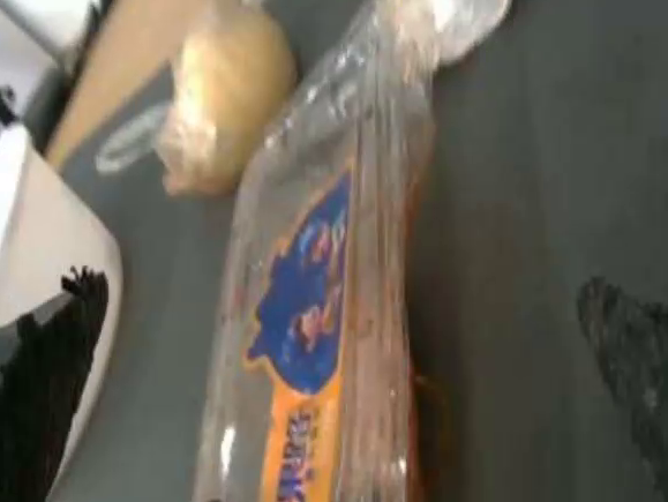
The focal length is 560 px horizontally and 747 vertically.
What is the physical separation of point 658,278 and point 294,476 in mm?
111

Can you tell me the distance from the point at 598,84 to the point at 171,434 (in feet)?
0.737

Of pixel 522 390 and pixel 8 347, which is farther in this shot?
pixel 522 390

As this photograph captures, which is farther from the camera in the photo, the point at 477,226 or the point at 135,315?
the point at 135,315

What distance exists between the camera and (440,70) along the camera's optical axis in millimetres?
251

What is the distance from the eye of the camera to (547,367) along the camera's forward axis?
0.561ft

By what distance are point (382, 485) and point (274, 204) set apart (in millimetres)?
114

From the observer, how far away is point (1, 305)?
11.60 inches

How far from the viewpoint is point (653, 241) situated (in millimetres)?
165

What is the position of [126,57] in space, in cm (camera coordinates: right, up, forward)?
(-24.1, 16.8, 63.9)

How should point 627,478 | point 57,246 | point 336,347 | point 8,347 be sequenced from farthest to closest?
point 57,246
point 336,347
point 627,478
point 8,347

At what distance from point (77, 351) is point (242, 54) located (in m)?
0.217

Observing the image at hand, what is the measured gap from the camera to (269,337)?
7.93 inches

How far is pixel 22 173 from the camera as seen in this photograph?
329 mm

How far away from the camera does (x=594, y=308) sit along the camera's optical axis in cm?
12.2

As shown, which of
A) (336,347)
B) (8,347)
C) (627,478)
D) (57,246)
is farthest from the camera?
(57,246)

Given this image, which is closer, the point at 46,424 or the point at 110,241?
the point at 46,424

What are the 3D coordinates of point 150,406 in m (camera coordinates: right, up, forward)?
(-0.104, -0.066, 0.306)

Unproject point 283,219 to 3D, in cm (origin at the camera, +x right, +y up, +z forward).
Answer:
(-2.1, 0.9, 22.8)

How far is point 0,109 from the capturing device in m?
0.788

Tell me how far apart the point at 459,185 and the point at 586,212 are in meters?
0.051

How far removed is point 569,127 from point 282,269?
10.7 centimetres

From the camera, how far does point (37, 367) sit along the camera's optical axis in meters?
0.088
